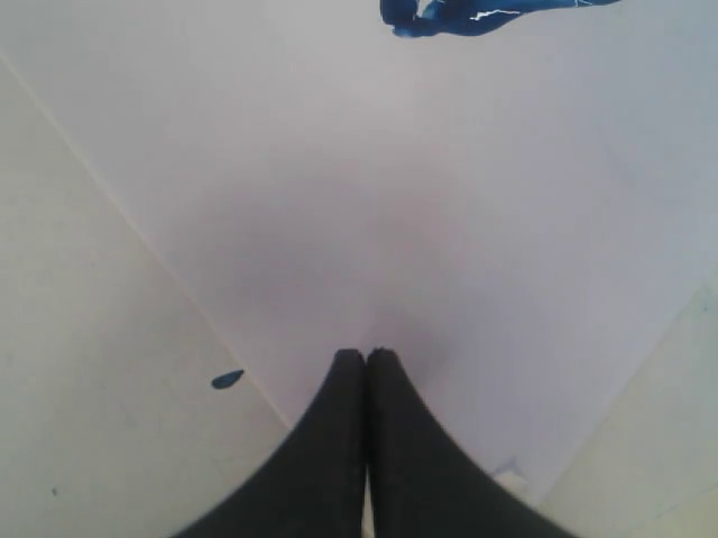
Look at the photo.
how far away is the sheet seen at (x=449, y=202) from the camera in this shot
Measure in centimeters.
15.5 centimetres or so.
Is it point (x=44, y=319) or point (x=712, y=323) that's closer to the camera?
Closer: point (x=44, y=319)
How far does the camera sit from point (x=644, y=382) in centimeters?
I'd estimate 15.8 centimetres.
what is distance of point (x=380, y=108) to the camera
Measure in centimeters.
Roughly 15.6 centimetres.
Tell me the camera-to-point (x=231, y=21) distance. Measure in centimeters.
Around 14.8 centimetres.
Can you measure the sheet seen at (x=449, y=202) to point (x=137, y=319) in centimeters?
My estimate is 8.6 centimetres.
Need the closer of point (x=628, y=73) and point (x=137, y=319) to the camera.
Should be point (x=137, y=319).
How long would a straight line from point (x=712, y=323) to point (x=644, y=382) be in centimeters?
Somewhere around 3.5 centimetres.
